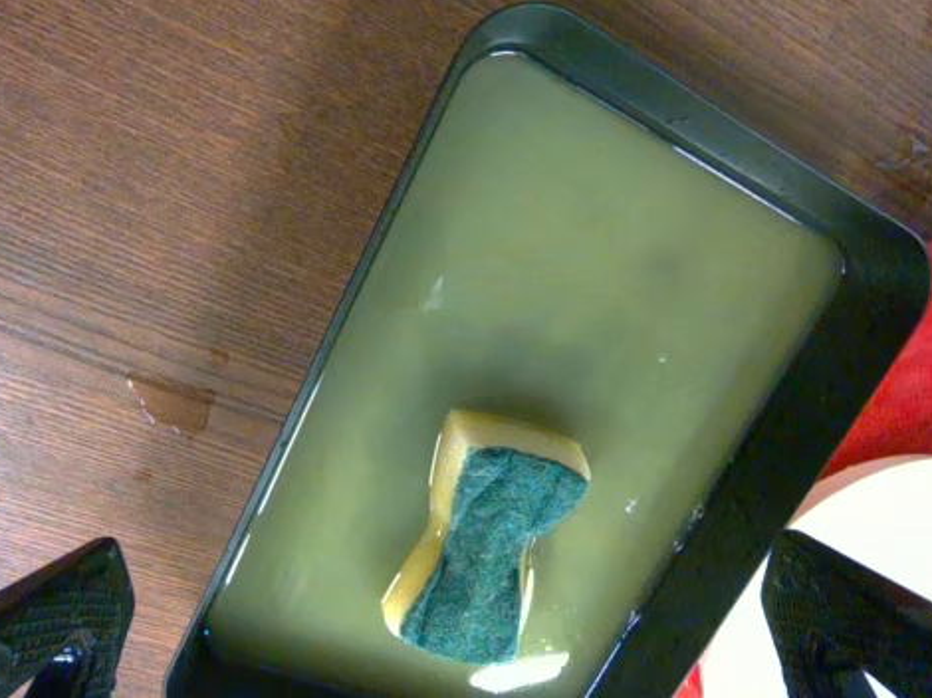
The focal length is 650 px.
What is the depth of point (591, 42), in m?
0.190
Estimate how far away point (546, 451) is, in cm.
24.1
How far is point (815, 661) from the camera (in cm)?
8.4
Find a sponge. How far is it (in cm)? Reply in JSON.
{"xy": [510, 468], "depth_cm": 23.1}
